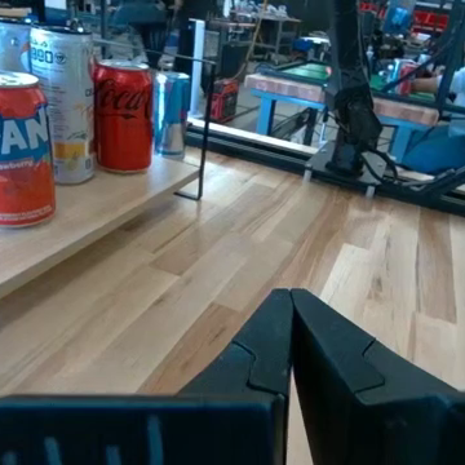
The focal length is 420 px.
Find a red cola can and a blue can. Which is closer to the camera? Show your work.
Red cola can: at (123, 79), depth: about 44.2 cm
Blue can: at (171, 85), depth: about 50.9 cm
Compare the depths: 44.2 < 50.9
Closer to the camera: red cola can
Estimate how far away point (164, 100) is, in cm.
51.6
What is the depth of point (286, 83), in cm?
176.3
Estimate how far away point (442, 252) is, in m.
0.54
